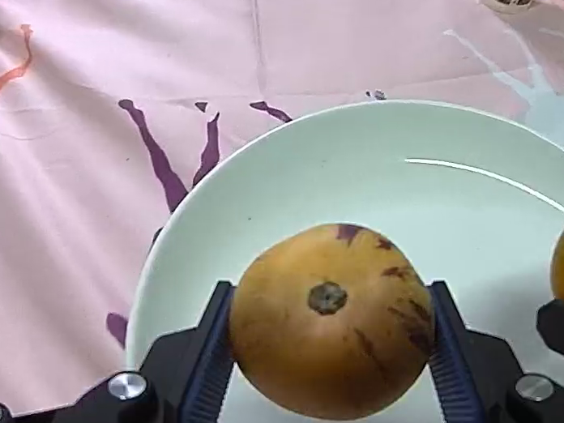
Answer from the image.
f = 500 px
Operator: If someone dragged the tan fruit located at x=331, y=320 to the white plate located at x=395, y=154, would that drag bring the object closer to the camera or farther from it?
Robot: farther
Operator: Is the tan fruit located at x=331, y=320 slimmer than 0.06m? Answer yes or no.
Robot: yes
Operator: Assuming the white plate located at x=395, y=154 stays put, should the tan fruit located at x=331, y=320 be carried down or up in the picture to reach it?
Robot: up
Operator: Tell me: right or left, which way does the white plate located at x=395, y=154 have to move to be centred across the width of the photo?
Robot: left
